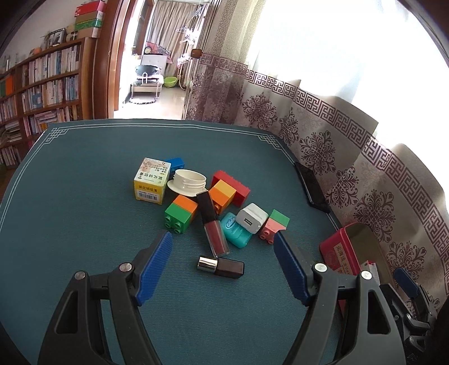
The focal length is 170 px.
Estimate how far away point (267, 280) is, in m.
0.211
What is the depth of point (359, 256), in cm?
28.7
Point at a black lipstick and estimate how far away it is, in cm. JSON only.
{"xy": [222, 266], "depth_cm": 19.7}
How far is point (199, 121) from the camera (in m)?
0.489
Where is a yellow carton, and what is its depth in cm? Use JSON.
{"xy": [150, 180], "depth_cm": 22.3}
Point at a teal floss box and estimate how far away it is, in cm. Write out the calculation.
Location: (236, 230)
Opposite edges: (222, 218), (246, 245)
Span in pixels = √((246 − 222)² + (245 − 218)²) = 36 px
True span ≈ 5.3 cm
Depth = focal length × true span / span in pixels = 170 × 5.3 / 36 = 25.0 cm
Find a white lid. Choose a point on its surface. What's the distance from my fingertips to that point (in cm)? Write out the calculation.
Where the fingertips would meet: at (221, 232), depth ≈ 13.1 cm
White lid: at (187, 182), depth ≈ 24.3 cm
Ahead = object depth − fingertip depth = 24.3 − 13.1 = 11.2 cm
Right of the fingertips ≈ -4.9 cm
Down from the fingertips ≈ -4.1 cm
Total distance = √(ahead² + right² + down²) = √(11.2² + (-4.9)² + (-4.1)²) = 12.9 cm
